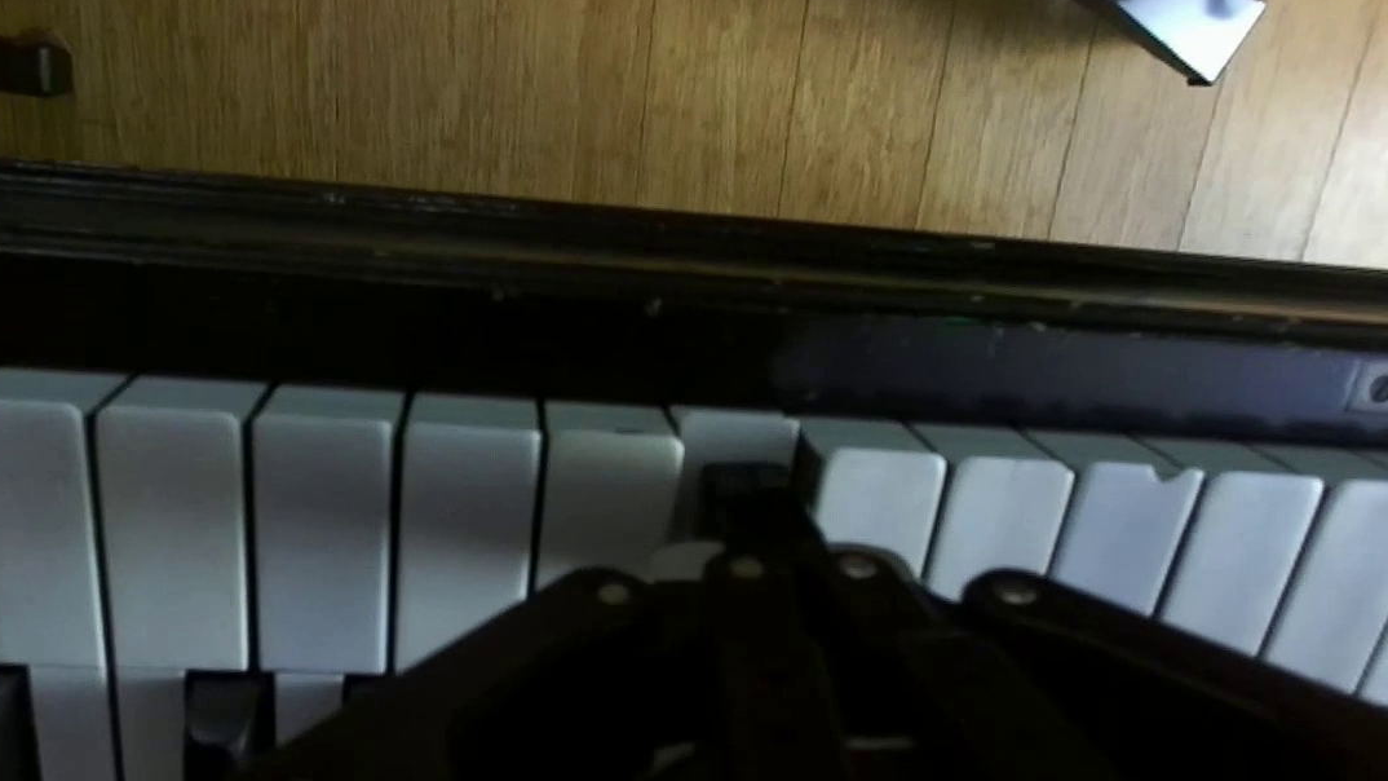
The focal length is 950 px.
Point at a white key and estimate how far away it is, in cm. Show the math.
Pixel: (472, 433)
Edge pixels: (400, 530), (532, 540)
Size in the image = sqrt((532 - 400)**2 + (540 - 530)**2) = 132 px
Real size ~ 2.2 cm
Depth = focal length * real size / size in the image = 950 * 2.2 / 132 = 15.8 cm
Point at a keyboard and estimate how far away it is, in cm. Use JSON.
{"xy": [122, 533], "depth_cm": 15.1}
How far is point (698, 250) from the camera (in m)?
0.182
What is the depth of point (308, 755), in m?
0.091
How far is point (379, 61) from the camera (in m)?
0.796
